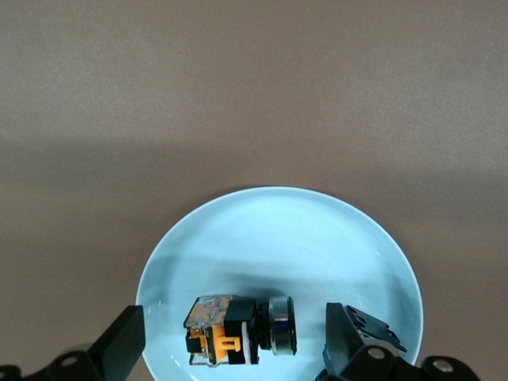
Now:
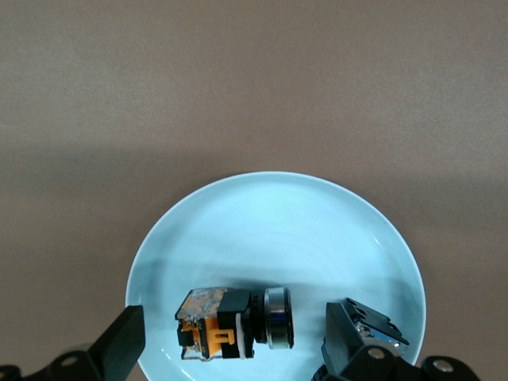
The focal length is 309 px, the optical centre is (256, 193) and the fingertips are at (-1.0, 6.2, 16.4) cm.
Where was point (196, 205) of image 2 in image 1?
[203, 218]
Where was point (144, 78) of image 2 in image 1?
[152, 94]
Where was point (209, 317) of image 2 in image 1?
[216, 325]
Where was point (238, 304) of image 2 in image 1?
[243, 313]
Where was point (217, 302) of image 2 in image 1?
[224, 310]
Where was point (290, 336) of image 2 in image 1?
[293, 343]
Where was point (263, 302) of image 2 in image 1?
[268, 310]
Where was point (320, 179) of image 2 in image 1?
[323, 194]
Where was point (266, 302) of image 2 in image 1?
[270, 310]
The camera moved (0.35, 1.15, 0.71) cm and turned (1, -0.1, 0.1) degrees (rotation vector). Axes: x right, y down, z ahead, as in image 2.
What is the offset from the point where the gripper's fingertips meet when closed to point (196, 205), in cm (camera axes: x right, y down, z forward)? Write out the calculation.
In image 1: (203, 218)
Lens distortion: small, but the point shifts too little to triangulate reliably
Depth: about 19.0 cm
Right of the camera = (x - centre x) * depth / focal length = (196 - 256) * 19.0 / 309 = -3.7 cm
Down from the camera = (y - centre y) * depth / focal length = (205 - 193) * 19.0 / 309 = 0.7 cm
Offset = (right, down, depth) - fingertips = (-3.7, 0.7, 19.0) - (-1.0, 6.2, 16.4) = (-2.7, -5.5, 2.6) cm
Would closing now pinch that exact spot? no
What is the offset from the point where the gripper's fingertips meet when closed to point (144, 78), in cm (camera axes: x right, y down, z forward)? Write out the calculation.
In image 1: (152, 94)
Lens distortion: small
With the camera's turn undone = (152, 94) rotated by (-1, 0.1, -0.1) degrees = (153, 100)
Shift in y = 100 - 78 = 22 px
Pixels from centre = 100 - 193 = -93 px
Depth = (focal length * move down - pixels from centre * move ahead) / shift = (309 * 1.15 - (-93) * 0.71) / 22 = (355.35 - (-66.03)) / 22 = 421.38 / 22 = 19.2 cm
Right of the camera = (x - centre x) * depth / focal length = (144 - 256) * 19.2 / 309 = -7.0 cm
Down from the camera = (y - centre y) * depth / focal length = (78 - 193) * 19.2 / 309 = -7.1 cm
Offset = (right, down, depth) - fingertips = (-7.0, -7.1, 19.2) - (-1.0, 6.2, 16.4) = (-6.0, -13.3, 2.8) cm
Would closing now pinch that exact spot? no
